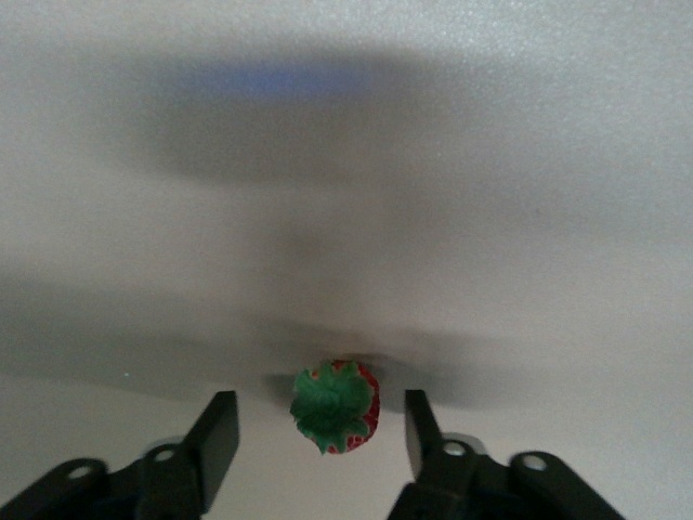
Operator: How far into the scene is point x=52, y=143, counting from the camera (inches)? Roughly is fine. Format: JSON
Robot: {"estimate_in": 5}
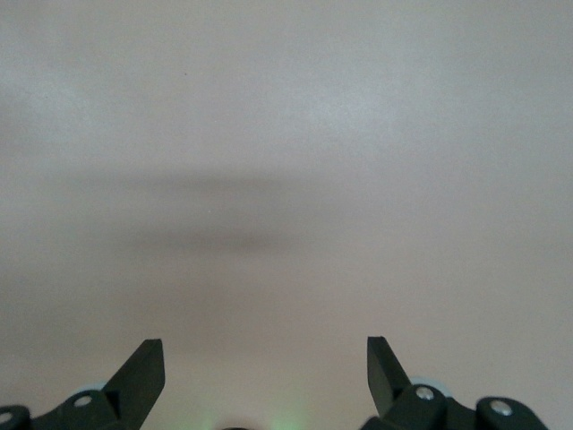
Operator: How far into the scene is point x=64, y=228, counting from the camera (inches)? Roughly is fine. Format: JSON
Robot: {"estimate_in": 24}
